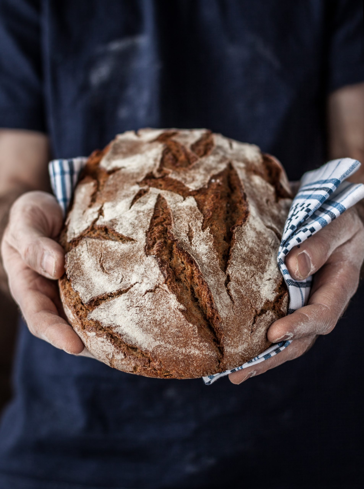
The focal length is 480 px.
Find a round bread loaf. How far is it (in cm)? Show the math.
Pixel: (174, 252)
Edge pixels: (151, 375), (200, 129)
Size in pixels = √((200 - 151)² + (375 - 129)²) = 251 px
Actual size ≈ 21.5 cm
Distance = focal length · actual size / size in pixels = 480 · 21.5 / 251 = 41.1 cm
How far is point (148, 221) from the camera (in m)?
0.421
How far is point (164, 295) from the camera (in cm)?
39.0
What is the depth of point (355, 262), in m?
0.447
